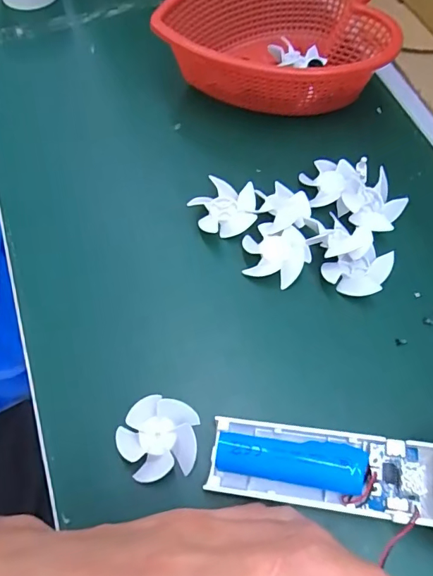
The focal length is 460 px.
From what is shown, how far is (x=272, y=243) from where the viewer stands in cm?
27.8

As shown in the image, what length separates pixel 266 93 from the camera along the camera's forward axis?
30.9cm

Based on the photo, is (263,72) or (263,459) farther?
(263,72)

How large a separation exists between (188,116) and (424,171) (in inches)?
6.82

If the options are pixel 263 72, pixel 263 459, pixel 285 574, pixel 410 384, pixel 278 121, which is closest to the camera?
pixel 285 574

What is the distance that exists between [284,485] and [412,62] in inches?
12.75

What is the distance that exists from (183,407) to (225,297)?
77 millimetres

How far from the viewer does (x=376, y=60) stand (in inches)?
11.19

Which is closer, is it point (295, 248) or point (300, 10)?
point (295, 248)

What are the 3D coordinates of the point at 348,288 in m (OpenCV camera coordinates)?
(0.078, 0.000, 0.271)

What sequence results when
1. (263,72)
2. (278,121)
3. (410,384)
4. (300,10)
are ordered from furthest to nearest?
(300,10), (278,121), (263,72), (410,384)

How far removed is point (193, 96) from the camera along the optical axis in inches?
13.61

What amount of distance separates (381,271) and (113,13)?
1.054 ft

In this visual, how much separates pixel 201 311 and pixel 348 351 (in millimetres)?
91

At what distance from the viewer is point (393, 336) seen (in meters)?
0.261

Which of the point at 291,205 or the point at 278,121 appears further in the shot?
the point at 278,121

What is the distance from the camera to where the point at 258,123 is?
327mm

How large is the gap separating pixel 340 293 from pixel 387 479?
4.14 inches

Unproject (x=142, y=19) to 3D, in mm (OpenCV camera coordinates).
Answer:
(-64, -235, 400)

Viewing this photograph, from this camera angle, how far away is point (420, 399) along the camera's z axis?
24.6 centimetres

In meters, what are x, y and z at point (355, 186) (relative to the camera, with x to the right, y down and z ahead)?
(0.088, -0.065, 0.290)

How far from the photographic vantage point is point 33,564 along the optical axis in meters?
0.176

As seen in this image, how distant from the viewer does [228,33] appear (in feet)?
1.203
